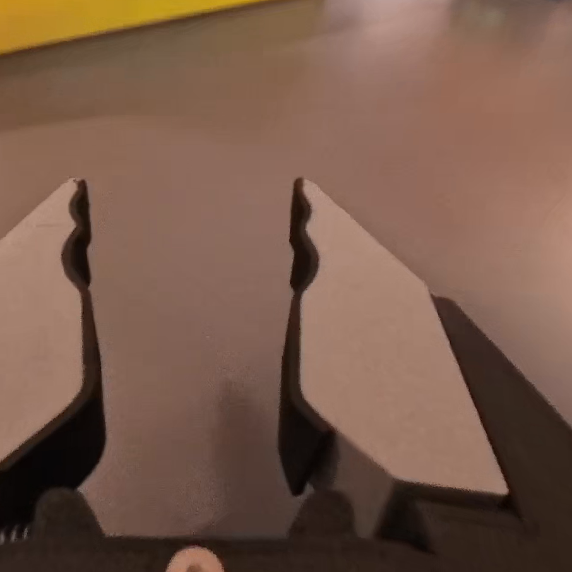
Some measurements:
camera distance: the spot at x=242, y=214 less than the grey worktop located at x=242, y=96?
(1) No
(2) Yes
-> (2) Yes
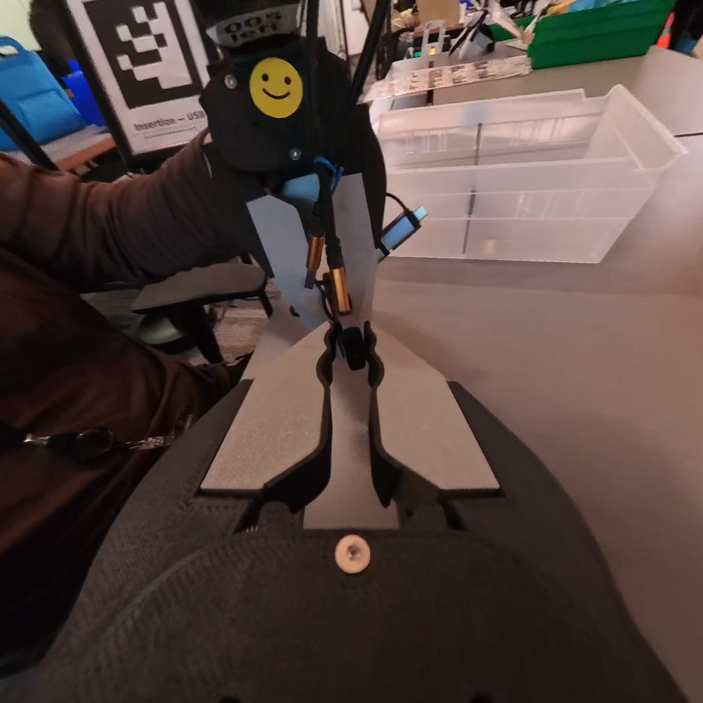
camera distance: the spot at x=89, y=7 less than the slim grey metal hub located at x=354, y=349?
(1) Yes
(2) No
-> (2) No
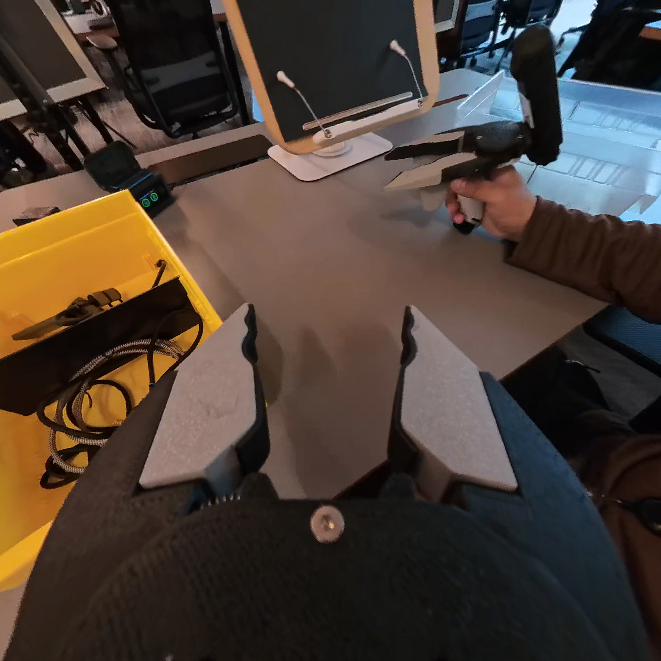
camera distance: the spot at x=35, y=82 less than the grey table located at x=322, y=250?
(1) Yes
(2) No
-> (2) No
